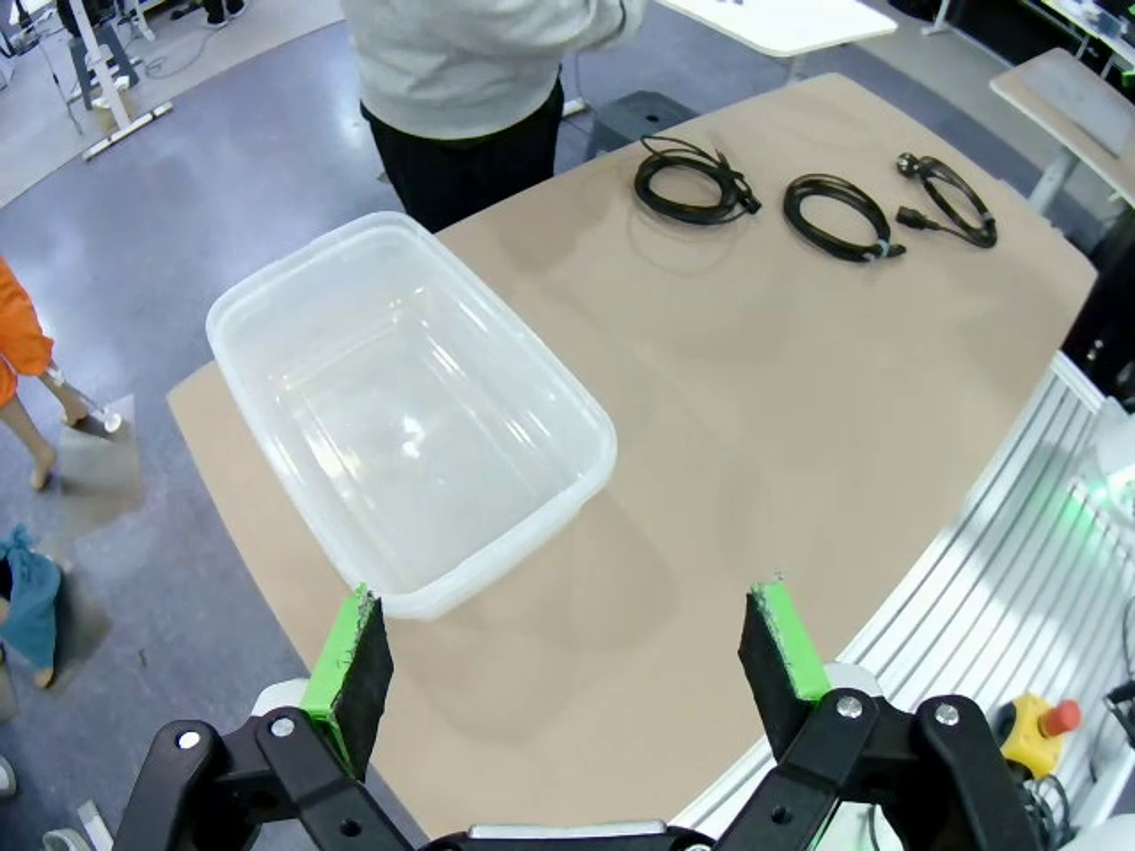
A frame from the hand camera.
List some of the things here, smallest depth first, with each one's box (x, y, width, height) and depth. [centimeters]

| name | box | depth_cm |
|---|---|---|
| clear plastic bin | [206, 213, 411, 406] | 56.3 |
| white table | [674, 355, 461, 496] | 66.5 |
| coiled black cable | [633, 137, 128, 88] | 74.2 |
| coiled black cable | [784, 174, 122, 88] | 77.4 |
| coiled black cable | [896, 152, 102, 96] | 80.7 |
| blue bag | [0, 525, 62, 145] | 111.2 |

